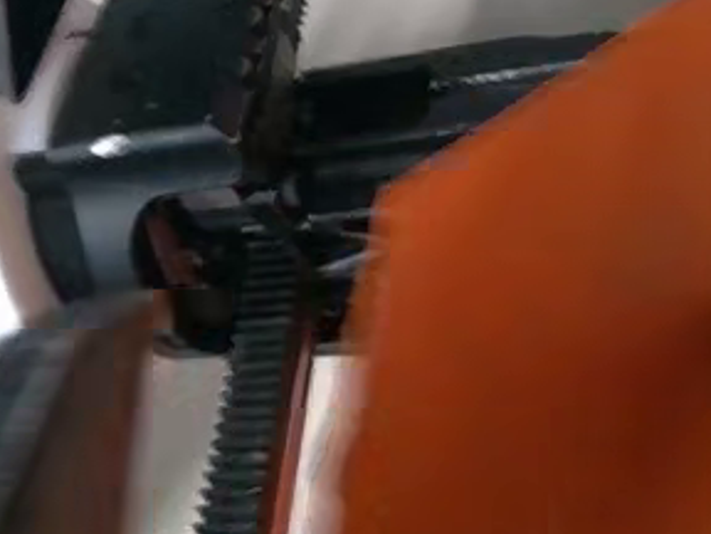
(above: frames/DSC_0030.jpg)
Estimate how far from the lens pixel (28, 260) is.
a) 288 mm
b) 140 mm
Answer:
b)
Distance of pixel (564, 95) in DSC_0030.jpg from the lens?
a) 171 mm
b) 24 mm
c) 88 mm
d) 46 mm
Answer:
c)
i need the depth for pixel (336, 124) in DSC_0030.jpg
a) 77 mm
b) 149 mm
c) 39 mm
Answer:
b)
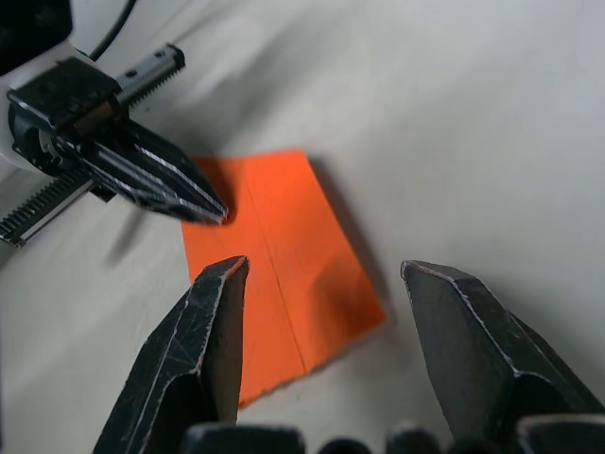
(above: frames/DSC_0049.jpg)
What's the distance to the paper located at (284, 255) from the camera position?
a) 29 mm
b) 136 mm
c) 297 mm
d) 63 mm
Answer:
b)
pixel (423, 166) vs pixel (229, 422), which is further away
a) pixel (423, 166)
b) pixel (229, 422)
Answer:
a)
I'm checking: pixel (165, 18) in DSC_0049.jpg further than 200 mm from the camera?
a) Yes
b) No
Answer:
a)
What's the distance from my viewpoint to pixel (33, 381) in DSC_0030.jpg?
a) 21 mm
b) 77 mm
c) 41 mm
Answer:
b)
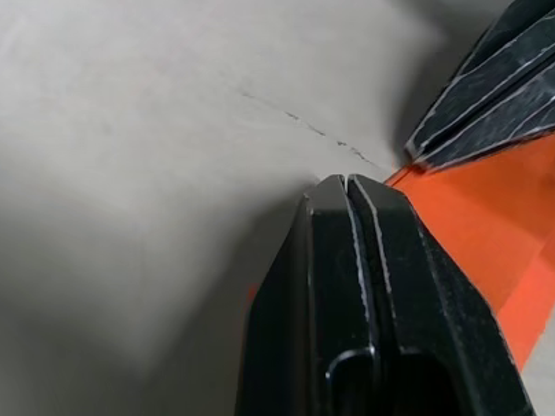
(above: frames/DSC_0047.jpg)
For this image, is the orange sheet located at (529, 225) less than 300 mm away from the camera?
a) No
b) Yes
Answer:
b)
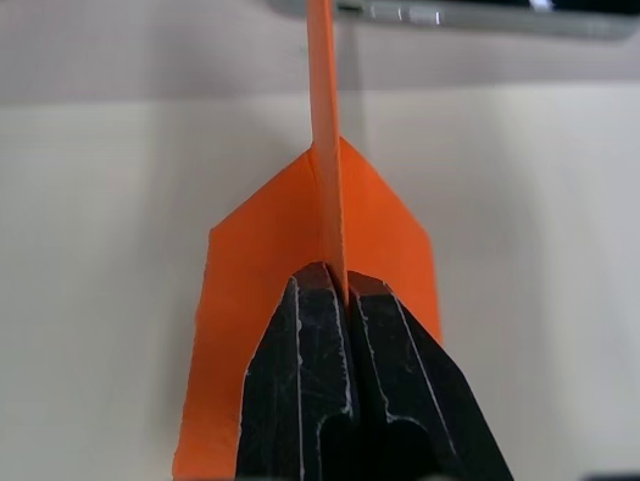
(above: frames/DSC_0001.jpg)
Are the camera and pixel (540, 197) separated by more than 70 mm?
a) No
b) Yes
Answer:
b)
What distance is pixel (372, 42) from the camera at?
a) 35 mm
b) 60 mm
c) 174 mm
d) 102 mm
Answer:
c)
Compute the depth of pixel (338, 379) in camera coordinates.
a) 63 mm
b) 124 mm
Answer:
a)
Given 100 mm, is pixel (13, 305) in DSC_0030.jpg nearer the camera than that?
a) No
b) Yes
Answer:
a)
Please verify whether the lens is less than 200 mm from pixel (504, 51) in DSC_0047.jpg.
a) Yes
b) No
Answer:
a)
